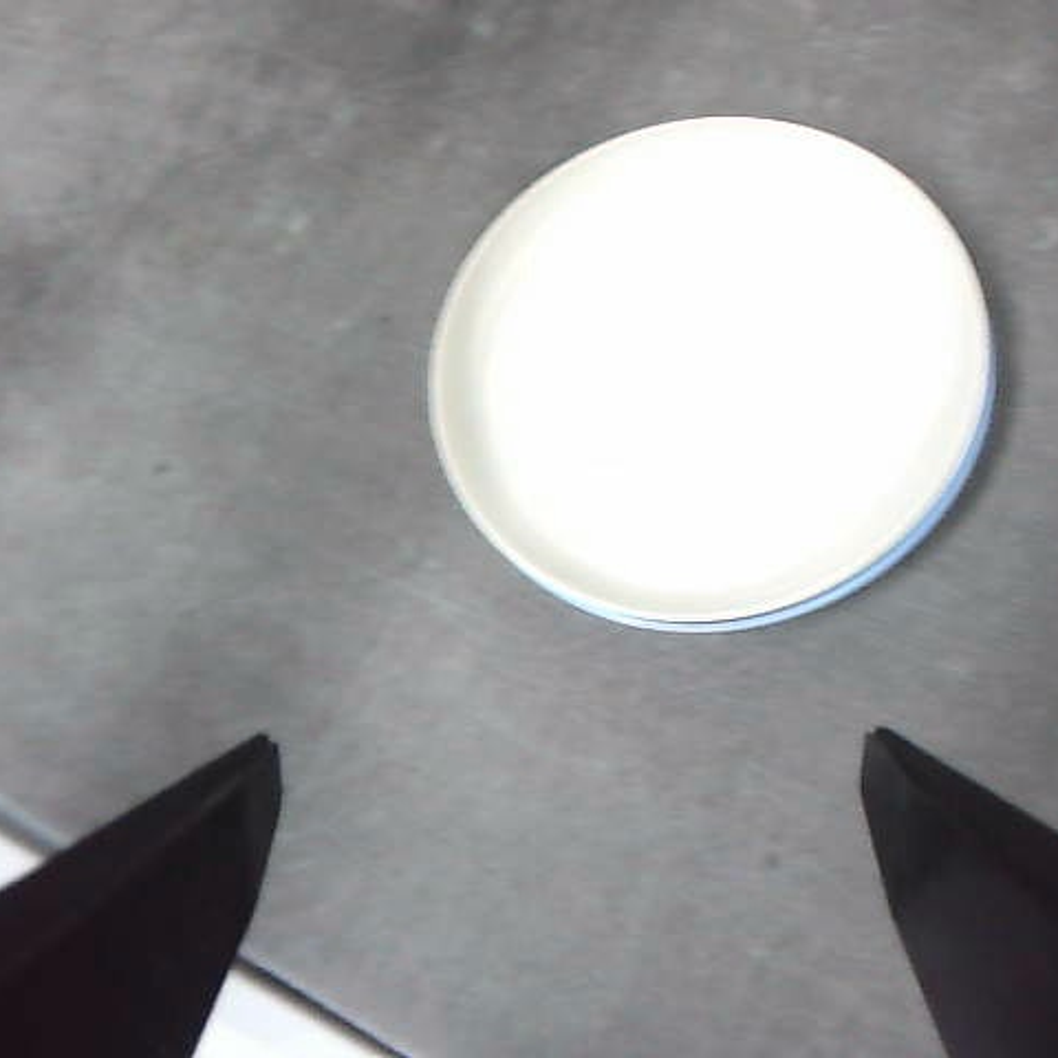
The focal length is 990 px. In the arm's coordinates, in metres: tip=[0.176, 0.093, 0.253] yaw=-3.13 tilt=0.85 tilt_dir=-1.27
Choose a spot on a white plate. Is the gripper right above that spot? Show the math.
White plate: pixel (706, 366)
Spot straight below the gripper: (781, 907)
Offset right in the picture ≈ -0.013 m
Offset up in the picture ≈ 0.201 m
Picture right, in the arm's axes = (cos(yaw), sin(yaw)) = (cos(-3.13), sin(-3.13)) = (-1.000, -0.012)
Picture up, in the arm's axes = (-sin(yaw), cos(yaw)) = (0.012, -1.000)
Move = offset right * picture right + offset up * picture up = -0.013 * (-1.000, -0.012) + 0.201 * (0.012, -1.000) = (0.015, -0.201) m
New position = tip + move = (0.176, 0.093) + (0.015, -0.201) = (0.191, -0.108) m
Distance to move = sqrt(0.015^2 + (-0.201)^2) = 0.202 m
Lined up (within 0.02 m)? 0.202 >= 0.02, so no
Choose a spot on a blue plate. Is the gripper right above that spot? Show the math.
Blue plate: pixel (948, 497)
Spot straight below the gripper: (781, 907)
Offset right in the picture ≈ 0.069 m
Offset up in the picture ≈ 0.129 m
Picture right, in the arm's axes = (cos(yaw), sin(yaw)) = (cos(-3.13), sin(-3.13)) = (-1.000, -0.012)
Picture up, in the arm's axes = (-sin(yaw), cos(yaw)) = (0.012, -1.000)
Move = offset right * picture right + offset up * picture up = 0.069 * (-1.000, -0.012) + 0.129 * (0.012, -1.000) = (-0.067, -0.130) m
New position = tip + move = (0.176, 0.093) + (-0.067, -0.130) = (0.109, -0.037) m
Distance to move = sqrt((-0.067)^2 + (-0.130)^2) = 0.146 m
Lined up (within 0.02 m)? 0.146 >= 0.02, so no
